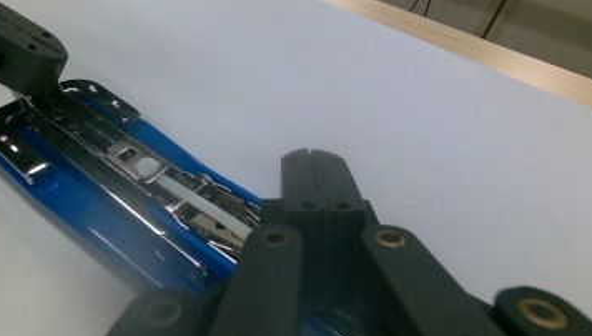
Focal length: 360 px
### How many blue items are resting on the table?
One blue item.

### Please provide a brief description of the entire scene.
A blue device with exposed metal parts, resembling an opened stapler, lies on a plain white table with a wood-coloured edge. A dark gripper with brass-coloured rings at its joints extends into view from the bottom, partly covering the device.

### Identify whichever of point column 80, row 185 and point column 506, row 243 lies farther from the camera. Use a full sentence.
Looking at point column 80, row 185 and point column 506, row 243, the one further back is point column 506, row 243.

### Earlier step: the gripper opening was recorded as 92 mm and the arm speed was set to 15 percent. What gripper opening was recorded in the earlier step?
The recorded gripper opening was 92 mm.

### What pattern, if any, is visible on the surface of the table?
The table surface appears plain, with no pattern.

